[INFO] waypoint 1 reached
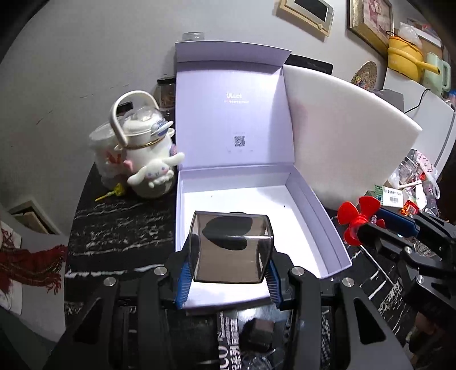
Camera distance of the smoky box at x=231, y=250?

84 mm.

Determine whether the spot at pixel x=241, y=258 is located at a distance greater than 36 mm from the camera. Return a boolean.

True

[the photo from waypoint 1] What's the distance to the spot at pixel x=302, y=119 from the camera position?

290 mm.

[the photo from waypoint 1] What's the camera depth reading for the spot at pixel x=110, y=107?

375 mm.

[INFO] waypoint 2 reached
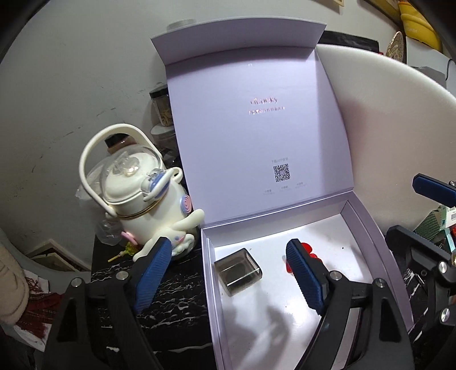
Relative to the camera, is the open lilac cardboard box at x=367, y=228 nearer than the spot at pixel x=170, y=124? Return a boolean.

True

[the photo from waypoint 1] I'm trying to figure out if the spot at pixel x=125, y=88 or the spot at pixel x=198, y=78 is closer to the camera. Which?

The spot at pixel x=198, y=78.

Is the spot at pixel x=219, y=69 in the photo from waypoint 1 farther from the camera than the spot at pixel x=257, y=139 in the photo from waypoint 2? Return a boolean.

True

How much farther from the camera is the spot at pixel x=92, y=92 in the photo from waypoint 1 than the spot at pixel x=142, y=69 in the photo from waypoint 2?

55 mm.

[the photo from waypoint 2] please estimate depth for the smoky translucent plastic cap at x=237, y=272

187 mm.

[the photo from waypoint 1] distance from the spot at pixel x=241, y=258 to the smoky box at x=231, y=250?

7 mm.

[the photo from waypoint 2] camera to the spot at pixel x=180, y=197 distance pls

194 mm.

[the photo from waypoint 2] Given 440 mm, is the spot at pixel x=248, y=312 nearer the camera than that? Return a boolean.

True

